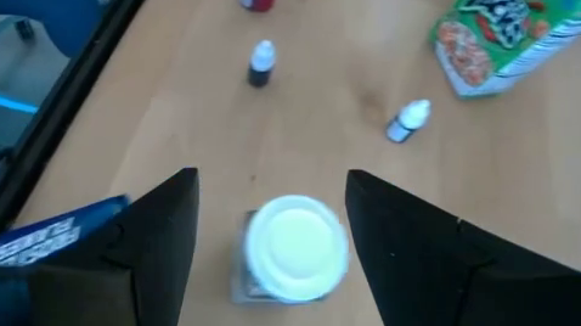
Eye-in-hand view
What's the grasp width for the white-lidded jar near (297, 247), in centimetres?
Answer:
Probably around 4.5 centimetres.
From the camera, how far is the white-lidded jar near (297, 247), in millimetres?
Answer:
That's 169 millimetres.
